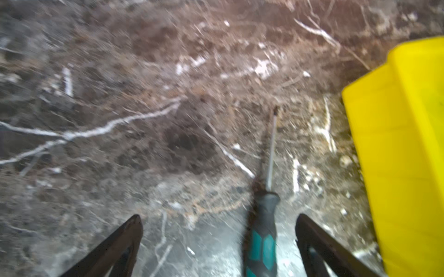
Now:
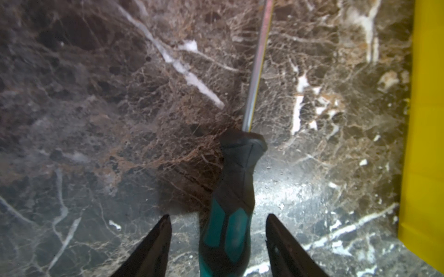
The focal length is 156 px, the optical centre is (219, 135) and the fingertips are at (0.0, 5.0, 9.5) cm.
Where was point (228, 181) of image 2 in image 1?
[261, 220]
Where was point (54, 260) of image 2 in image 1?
[151, 276]
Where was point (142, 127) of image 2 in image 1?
[210, 188]
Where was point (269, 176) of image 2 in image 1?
[284, 219]
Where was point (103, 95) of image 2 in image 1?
[193, 171]
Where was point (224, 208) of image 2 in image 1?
[261, 235]
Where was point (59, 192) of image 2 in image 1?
[163, 226]
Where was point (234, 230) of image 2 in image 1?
[267, 248]
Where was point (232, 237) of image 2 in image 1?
[266, 252]
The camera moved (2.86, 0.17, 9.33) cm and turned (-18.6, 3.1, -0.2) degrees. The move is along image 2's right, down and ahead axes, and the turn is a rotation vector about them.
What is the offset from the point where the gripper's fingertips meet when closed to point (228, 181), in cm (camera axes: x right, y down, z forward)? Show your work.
Match in image 1: (261, 220)
Lens distortion: small
With the camera's turn undone = (261, 220) rotated by (18.6, -3.1, 0.2) degrees = (248, 162)
Shift in x = 248 - 228 = 20 px
Pixels from centre = 248 - 219 = 29 px
Depth = (focal length * move right - pixels from centre * move ahead) / shift = (156 * 2.86 - 29 * 9.33) / 20 = (446.16 - 270.57) / 20 = 175.59 / 20 = 8.8 cm
Right of the camera ≈ 0.5 cm
Down from the camera ≈ 2.4 cm
From the fingertips = (right, down, depth) - fingertips = (0.5, 2.4, 8.8) - (0.0, 5.0, 9.5) = (0.5, -2.6, -0.7) cm
Between the fingers? no
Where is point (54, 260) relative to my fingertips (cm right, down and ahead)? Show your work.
Match in image 1: (151, 276)
Lens distortion: small
With the camera's turn undone = (151, 276) rotated by (18.6, -3.1, 0.2) degrees = (155, 205)
Shift in x = 155 - 54 = 101 px
Pixels from centre = 155 - 219 = -64 px
Depth = (focal length * move right - pixels from centre * move ahead) / shift = (156 * 2.86 - (-64) * 9.33) / 101 = (446.16 - (-597.12)) / 101 = 1043.28 / 101 = 10.3 cm
Right of the camera ≈ -11.0 cm
Down from the camera ≈ 7.8 cm
From the fingertips = (right, down, depth) - fingertips = (-11.0, 7.8, 10.3) - (0.0, 5.0, 9.5) = (-11.0, 2.8, 0.8) cm
Between the fingers? no
